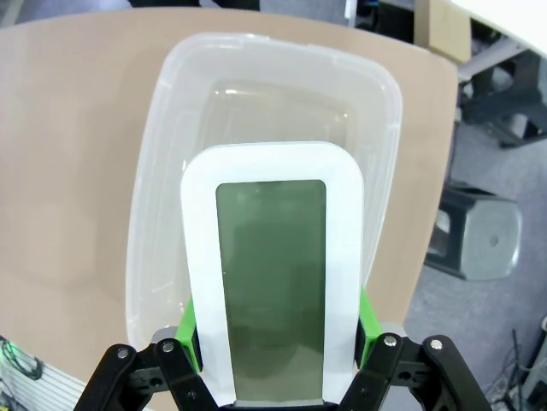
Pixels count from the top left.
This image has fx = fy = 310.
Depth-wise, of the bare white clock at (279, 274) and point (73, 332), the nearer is the bare white clock at (279, 274).
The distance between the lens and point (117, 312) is 38.8 cm.
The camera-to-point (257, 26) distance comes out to 32.5 cm.
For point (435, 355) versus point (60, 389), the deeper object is point (60, 389).
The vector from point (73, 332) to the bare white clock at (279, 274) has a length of 46.6 cm.
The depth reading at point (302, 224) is 10.4 cm.
